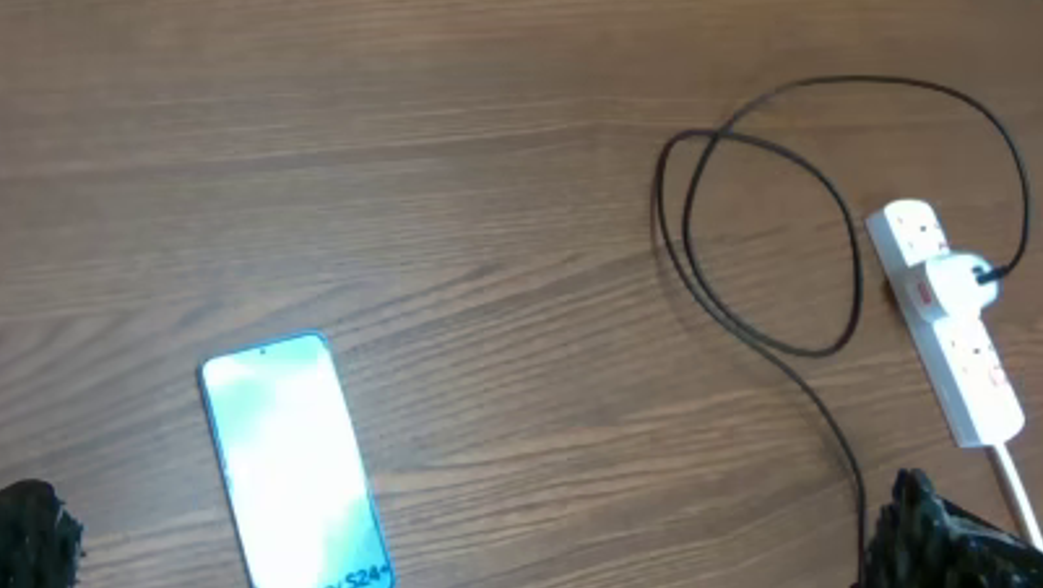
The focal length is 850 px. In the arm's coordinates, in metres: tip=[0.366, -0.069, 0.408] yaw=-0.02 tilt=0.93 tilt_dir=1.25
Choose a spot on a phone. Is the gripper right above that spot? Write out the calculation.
Phone: at (290, 459)
Going straight down, the gripper lands at: (192, 583)
Offset right in the picture ≈ 0.044 m
Offset up in the picture ≈ 0.067 m
Picture right, in the arm's axes = (cos(yaw), sin(yaw)) = (cos(-0.02), sin(-0.02)) = (1.000, -0.020)
Picture up, in the arm's axes = (-sin(yaw), cos(yaw)) = (0.020, 1.000)
Move = offset right × picture right + offset up × picture up = 0.044 × (1.000, -0.020) + 0.067 × (0.020, 1.000) = (0.045, 0.066) m
Target = tip + move = (0.366, -0.069) + (0.045, 0.066) = (0.411, -0.003) m
Distance to move = √(0.045² + 0.066²) = 0.080 m
Lined up (within 0.02 m)? 0.080 ≥ 0.02, so no
